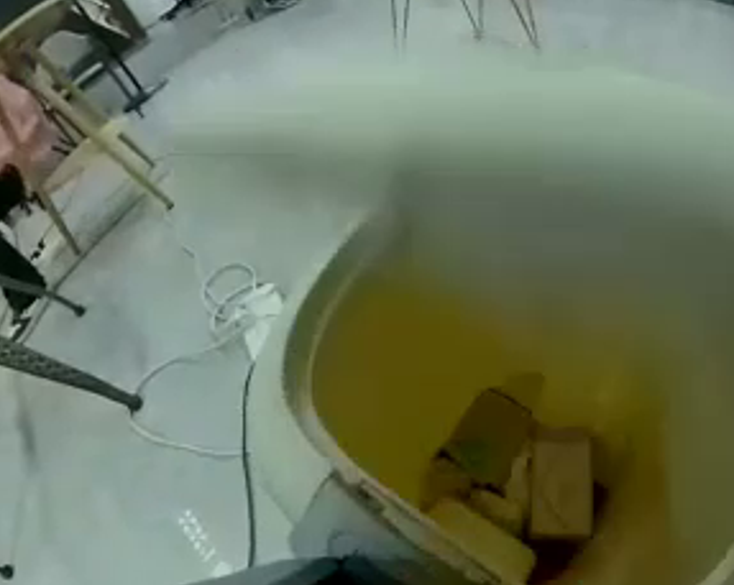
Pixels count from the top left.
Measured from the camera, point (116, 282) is 103.2 cm away.
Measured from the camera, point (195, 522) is 50.0 cm away.
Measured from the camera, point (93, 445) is 66.5 cm away.
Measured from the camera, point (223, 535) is 47.5 cm away.
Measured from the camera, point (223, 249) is 93.2 cm away.
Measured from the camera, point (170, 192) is 128.5 cm away.
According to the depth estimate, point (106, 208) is 145.1 cm from the camera.
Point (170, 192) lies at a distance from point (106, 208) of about 43.4 cm.
